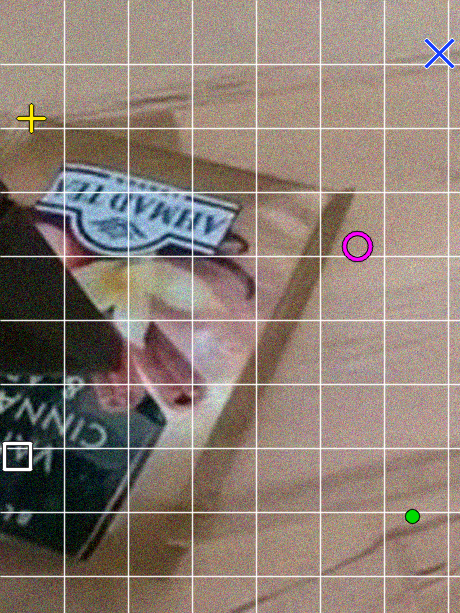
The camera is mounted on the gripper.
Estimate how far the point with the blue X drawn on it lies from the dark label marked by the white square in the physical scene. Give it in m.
The dark label marked by the white square and the point with the blue X drawn on it are 0.118 meters apart.
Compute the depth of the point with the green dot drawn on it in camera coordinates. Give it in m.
The camera depth at the point with the green dot drawn on it is 0.120 meters.
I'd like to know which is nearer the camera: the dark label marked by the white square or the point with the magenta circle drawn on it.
Comparing the dark label marked by the white square and the point with the magenta circle drawn on it, the smaller distance from the camera belongs to the dark label marked by the white square.
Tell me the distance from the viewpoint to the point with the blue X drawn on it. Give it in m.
The point with the blue X drawn on it has a depth from the camera of 0.185 meters.
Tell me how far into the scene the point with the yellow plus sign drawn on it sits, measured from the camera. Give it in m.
Seen from the camera, the point with the yellow plus sign drawn on it lies at a depth of 0.177 meters.
